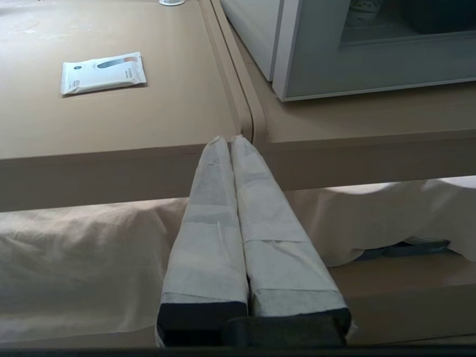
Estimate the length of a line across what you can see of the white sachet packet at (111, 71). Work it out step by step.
True size ≈ 12.2 cm
Edge pixels: (62, 79), (142, 67)
Size in the image = √((142 - 62)² + (79 - 67)²) = 81 px
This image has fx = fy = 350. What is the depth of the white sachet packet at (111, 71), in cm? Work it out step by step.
Depth = focal length × true size / size in the image = 350 × 12.2 / 81 = 52.7 cm
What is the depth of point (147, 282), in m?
0.76
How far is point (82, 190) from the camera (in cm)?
45.4
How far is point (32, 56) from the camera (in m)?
0.59
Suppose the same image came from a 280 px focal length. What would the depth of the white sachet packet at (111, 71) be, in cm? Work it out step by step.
Depth = focal length × true size / size in the image = 280 × 12.2 / 81 = 42.2 cm
